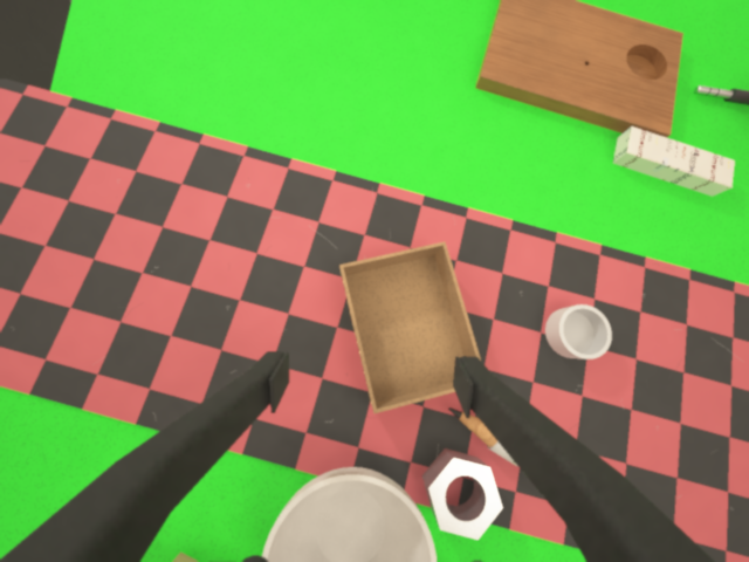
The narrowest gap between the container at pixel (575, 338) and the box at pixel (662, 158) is 13 centimeters.
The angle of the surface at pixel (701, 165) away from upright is 90 deg.
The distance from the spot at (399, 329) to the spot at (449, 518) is 11 centimeters.
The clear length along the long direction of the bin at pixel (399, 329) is 9 centimeters.
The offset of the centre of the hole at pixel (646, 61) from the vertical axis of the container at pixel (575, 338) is 24 centimeters.
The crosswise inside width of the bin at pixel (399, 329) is 7 centimeters.
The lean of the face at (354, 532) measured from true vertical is 90 deg.
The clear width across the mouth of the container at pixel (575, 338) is 3 centimeters.
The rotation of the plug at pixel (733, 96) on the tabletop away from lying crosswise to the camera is 8 deg.
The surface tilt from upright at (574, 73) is 90 deg.
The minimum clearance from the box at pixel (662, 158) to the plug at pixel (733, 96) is 6 centimeters.
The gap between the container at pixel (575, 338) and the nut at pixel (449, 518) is 9 centimeters.
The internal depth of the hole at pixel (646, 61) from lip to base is 1 centimeter.
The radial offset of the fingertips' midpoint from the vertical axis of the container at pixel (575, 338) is 15 centimeters.
